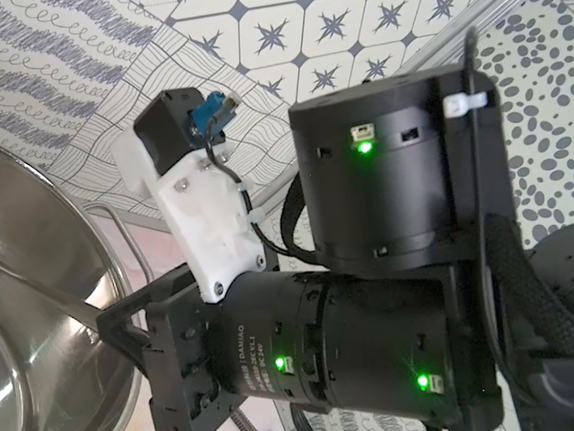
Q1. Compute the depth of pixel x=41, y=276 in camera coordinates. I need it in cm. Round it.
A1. 45 cm

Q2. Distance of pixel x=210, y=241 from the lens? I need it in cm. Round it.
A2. 25 cm

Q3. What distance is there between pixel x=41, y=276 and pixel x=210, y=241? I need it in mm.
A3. 285 mm

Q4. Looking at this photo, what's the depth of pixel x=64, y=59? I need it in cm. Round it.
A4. 56 cm

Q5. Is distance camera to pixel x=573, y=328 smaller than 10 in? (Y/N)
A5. Y

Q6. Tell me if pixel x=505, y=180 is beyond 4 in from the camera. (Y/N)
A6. Y

